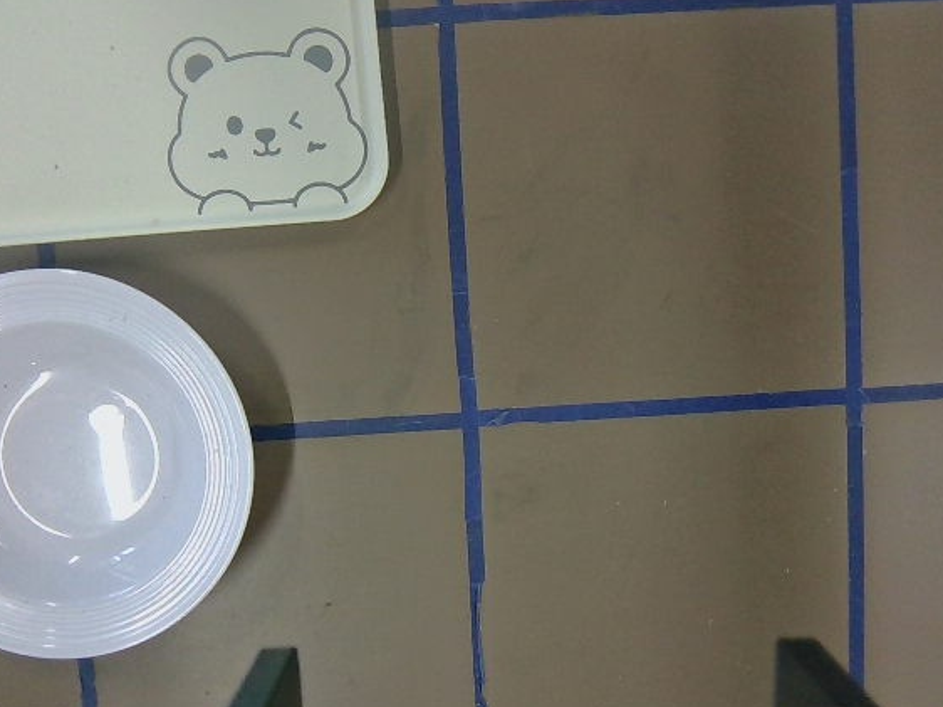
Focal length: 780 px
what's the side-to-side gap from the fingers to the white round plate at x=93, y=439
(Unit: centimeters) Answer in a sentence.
Centering the tool tip on the white round plate at x=93, y=439 calls for a sideways translation of 24.3 centimeters to the left.
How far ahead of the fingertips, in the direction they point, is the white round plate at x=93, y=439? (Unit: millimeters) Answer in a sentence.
Along the tool axis, the white round plate at x=93, y=439 sits beyond the tool tip by 308 millimeters.
